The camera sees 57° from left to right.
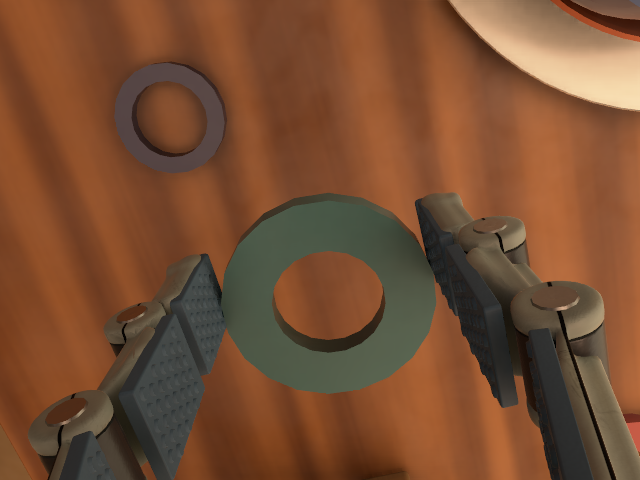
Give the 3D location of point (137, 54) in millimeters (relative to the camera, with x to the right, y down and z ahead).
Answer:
(-85, -87, 275)

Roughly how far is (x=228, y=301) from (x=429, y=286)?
0.207ft

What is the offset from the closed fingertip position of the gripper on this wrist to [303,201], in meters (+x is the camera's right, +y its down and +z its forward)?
(-0.005, -0.025, 0.007)

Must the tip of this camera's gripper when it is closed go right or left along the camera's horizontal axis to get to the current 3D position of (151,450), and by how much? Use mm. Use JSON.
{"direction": "left", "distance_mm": 35}

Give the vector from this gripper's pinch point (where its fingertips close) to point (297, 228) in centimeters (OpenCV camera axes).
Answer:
(-0.7, -1.7, 0.6)

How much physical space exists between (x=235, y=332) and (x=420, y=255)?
2.51 inches

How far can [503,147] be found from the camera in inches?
11.42

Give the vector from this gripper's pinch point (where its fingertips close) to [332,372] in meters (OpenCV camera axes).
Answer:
(0.004, 0.030, 0.025)

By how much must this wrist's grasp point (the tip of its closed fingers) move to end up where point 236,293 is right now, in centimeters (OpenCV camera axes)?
(-2.6, 0.3, 1.4)

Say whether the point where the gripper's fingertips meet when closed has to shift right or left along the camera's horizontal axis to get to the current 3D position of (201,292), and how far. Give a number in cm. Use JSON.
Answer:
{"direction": "left", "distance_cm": 3.4}

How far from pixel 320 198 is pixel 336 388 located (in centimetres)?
6.6

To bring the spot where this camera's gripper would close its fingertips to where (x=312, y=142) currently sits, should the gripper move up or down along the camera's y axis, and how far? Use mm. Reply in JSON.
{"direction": "up", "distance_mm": 62}

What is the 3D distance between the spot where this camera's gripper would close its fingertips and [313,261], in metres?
0.143

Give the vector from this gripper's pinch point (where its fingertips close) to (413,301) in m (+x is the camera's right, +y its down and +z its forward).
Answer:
(0.030, 0.006, 0.015)

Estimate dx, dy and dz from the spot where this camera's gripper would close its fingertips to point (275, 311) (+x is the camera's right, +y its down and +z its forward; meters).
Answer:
(-0.014, 0.010, 0.021)

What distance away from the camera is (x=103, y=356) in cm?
33.5

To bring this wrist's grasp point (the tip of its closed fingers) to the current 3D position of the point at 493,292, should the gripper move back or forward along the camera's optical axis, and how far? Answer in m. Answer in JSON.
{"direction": "back", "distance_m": 0.046}

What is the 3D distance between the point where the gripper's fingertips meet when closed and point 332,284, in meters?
0.148

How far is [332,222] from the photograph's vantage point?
0.176 m

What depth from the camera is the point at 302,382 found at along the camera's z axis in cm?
19.6
